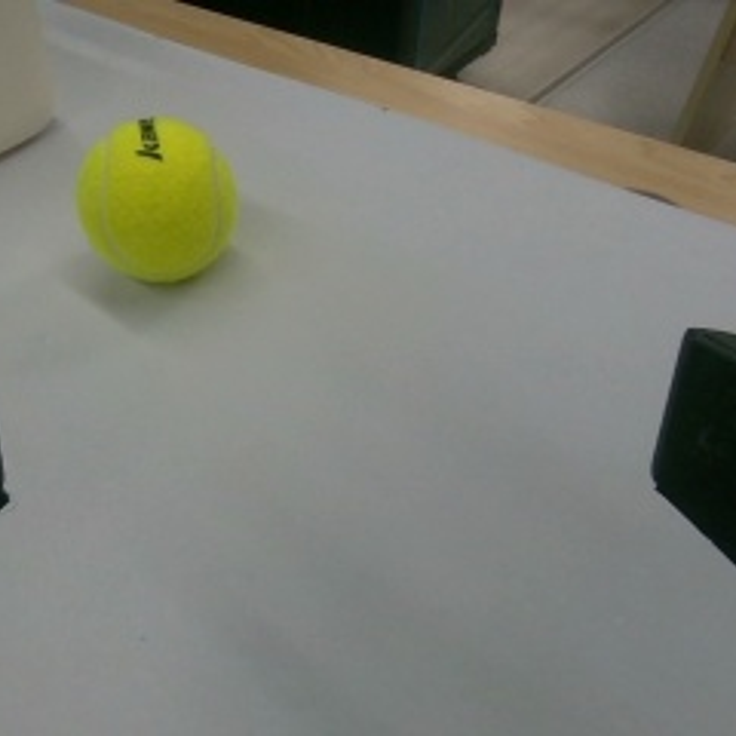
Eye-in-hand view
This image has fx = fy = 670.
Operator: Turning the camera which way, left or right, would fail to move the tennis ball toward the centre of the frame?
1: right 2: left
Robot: 1: right
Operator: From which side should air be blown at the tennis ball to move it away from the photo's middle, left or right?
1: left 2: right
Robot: 2: right
